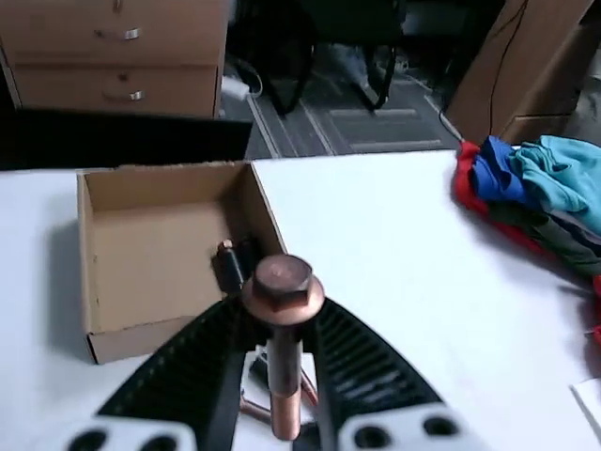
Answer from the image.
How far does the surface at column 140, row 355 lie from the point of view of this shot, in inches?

12

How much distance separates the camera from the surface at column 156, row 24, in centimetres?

102

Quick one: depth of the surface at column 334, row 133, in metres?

1.83

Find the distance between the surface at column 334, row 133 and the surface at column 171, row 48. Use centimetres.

89

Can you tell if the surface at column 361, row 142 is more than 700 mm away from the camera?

Yes.

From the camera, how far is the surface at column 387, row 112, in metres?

2.05

